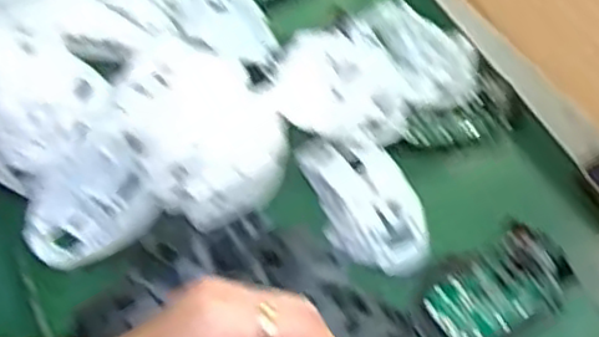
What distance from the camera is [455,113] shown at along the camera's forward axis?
61.5 centimetres

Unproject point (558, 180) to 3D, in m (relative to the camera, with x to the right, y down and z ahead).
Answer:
(0.200, 0.010, 0.629)

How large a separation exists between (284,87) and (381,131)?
7.6cm

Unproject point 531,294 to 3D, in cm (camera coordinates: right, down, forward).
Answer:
(15.2, 8.3, 53.4)

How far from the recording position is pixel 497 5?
1.238 ft

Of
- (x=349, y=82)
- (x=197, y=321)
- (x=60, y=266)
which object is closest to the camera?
(x=197, y=321)

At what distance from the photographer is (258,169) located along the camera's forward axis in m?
0.539

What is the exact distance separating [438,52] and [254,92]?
0.545 feet

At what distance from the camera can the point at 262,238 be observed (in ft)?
1.785

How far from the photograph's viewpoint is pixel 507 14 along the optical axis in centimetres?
37.8

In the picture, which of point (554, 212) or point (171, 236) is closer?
point (171, 236)

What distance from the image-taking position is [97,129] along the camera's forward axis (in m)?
0.561

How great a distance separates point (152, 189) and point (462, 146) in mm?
239

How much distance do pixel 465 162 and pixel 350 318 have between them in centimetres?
18.5

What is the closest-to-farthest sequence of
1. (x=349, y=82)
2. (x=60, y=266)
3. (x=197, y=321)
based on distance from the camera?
(x=197, y=321) < (x=60, y=266) < (x=349, y=82)

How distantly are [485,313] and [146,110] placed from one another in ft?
0.878

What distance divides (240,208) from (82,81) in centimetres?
15.2

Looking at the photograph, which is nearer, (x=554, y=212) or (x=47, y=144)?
(x=47, y=144)

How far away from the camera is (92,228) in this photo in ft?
1.786

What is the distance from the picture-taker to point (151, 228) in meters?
0.550

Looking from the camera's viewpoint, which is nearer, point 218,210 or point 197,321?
point 197,321

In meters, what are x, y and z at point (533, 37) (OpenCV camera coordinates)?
(0.109, -0.061, 0.379)

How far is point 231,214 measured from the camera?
1.785ft
